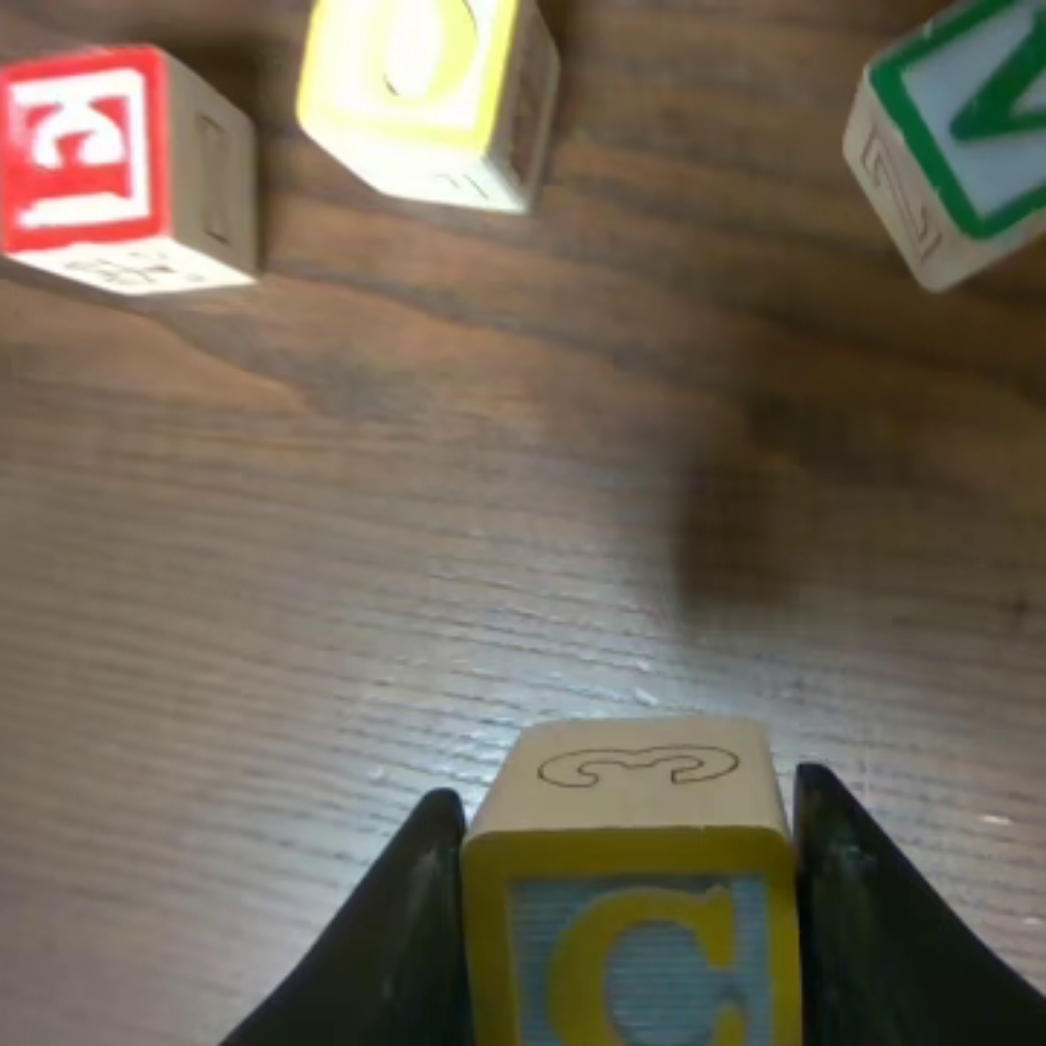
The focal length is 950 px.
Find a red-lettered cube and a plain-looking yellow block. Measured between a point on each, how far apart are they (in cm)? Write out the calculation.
Red-lettered cube: pixel (126, 184), depth ≈ 14.3 cm
Plain-looking yellow block: pixel (428, 71), depth ≈ 13.5 cm
Gap across the image ≈ 4.9 cm
Depth gap = 14.3 - 13.5 = 0.8 cm
Straight-line distance = sqrt(gap across the image^2 + depth gap^2) = sqrt(4.9^2 + 0.8^2) = 5.0 cm
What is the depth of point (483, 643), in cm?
16.8
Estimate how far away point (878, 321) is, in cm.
15.6
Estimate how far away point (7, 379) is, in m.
0.180
